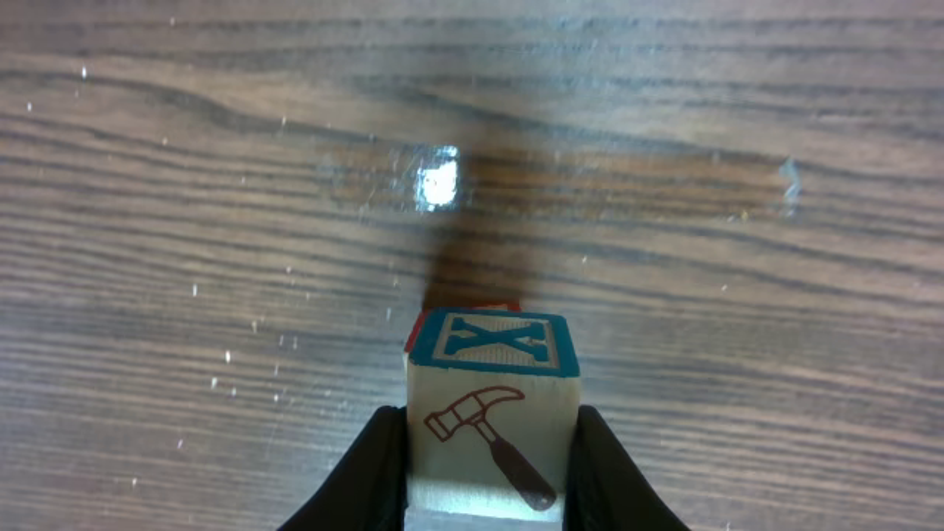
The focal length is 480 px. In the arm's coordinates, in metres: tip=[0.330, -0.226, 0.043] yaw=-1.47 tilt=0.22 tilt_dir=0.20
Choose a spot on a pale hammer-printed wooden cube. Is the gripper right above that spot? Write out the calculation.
Pale hammer-printed wooden cube: pixel (493, 370)
Where the gripper would land: (468, 436)
Gap right in the picture: about 0.005 m
Gap up in the picture: about 0.018 m
Picture right, in the arm's axes = (cos(yaw), sin(yaw)) = (cos(-1.47), sin(-1.47)) = (0.101, -0.995)
Picture up, in the arm's axes = (-sin(yaw), cos(yaw)) = (0.995, 0.101)
Move = gap right * picture right + gap up * picture up = 0.005 * (0.101, -0.995) + 0.018 * (0.995, 0.101) = (0.018, -0.003) m
New position = tip + move = (0.330, -0.226) + (0.018, -0.003) = (0.348, -0.229) m
Distance to move = sqrt(0.018^2 + (-0.003)^2) = 0.018 m
Lined up (within 0.02 m)? 0.018 < 0.02, so yes
